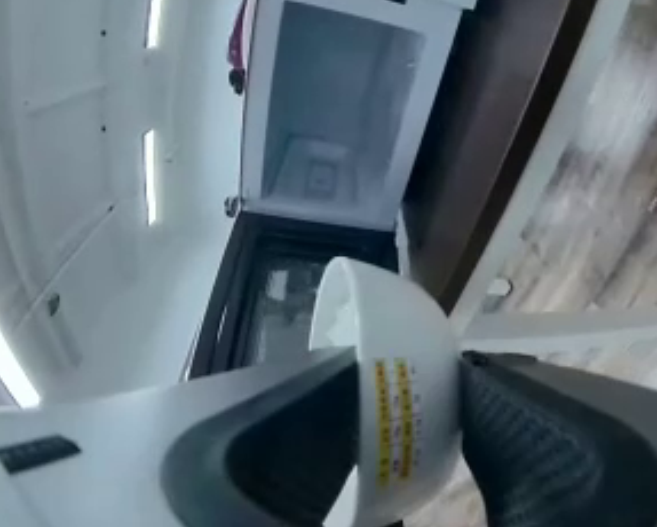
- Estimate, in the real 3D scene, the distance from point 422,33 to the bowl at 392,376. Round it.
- approx. 16 in
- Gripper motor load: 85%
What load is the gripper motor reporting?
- The gripper motor is reporting a load of 85%.
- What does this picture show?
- A gripper holds a white bowl with yellow markings in front of an open white microwave, with a wood-look floor off to the right.
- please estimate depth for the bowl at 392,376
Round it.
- approx. 4 in
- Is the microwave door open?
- Yes, it's open.
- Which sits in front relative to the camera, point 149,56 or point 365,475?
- point 365,475
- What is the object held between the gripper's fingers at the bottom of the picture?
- A white bowl
